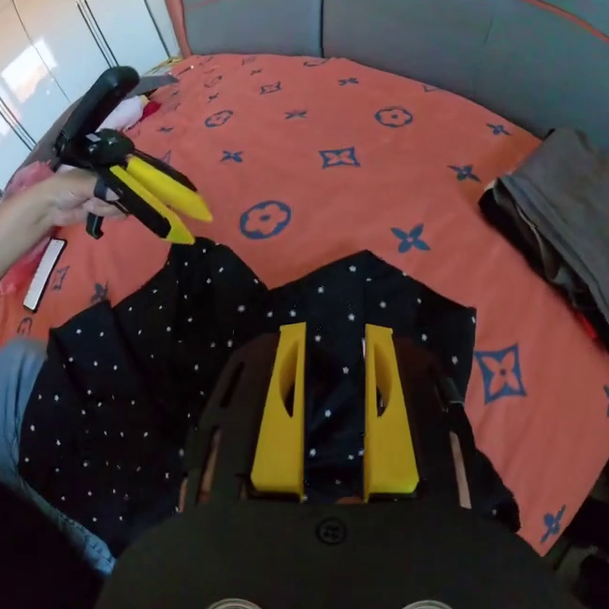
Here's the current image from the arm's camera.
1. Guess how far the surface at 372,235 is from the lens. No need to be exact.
0.32 meters.
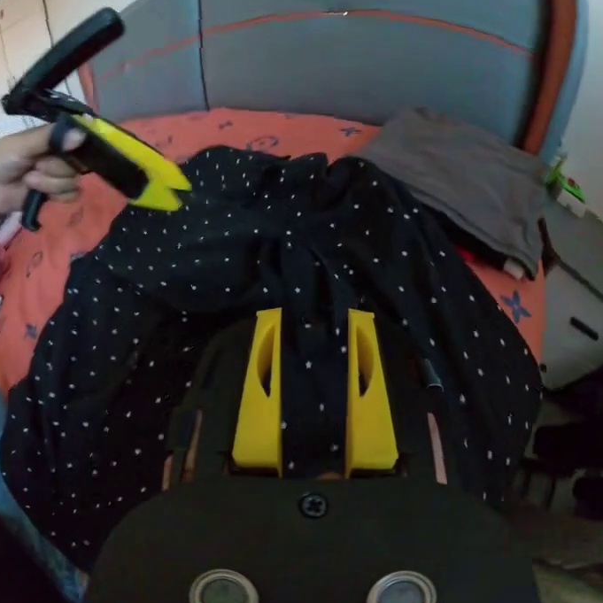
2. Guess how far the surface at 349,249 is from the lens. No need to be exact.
0.29 meters.
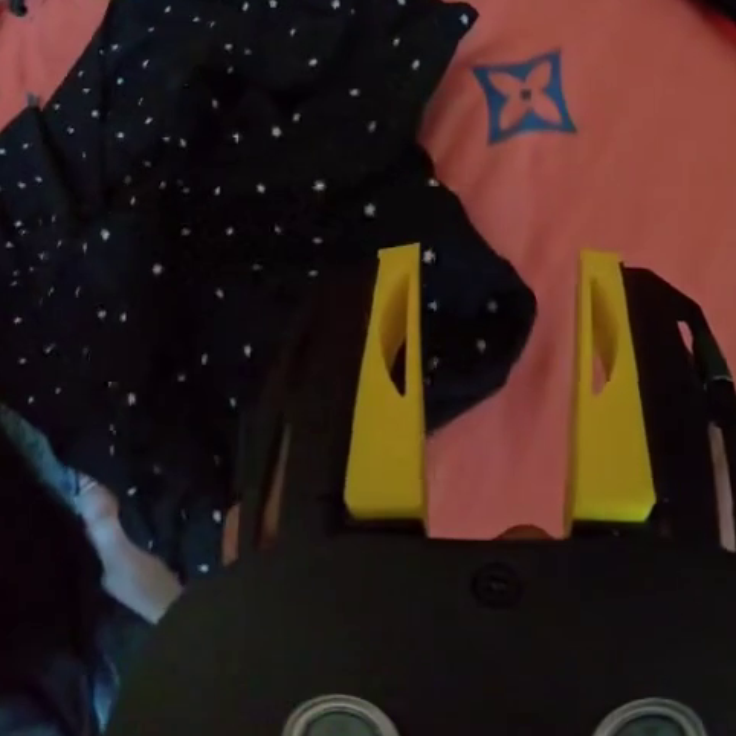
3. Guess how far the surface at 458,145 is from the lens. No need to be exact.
0.23 meters.
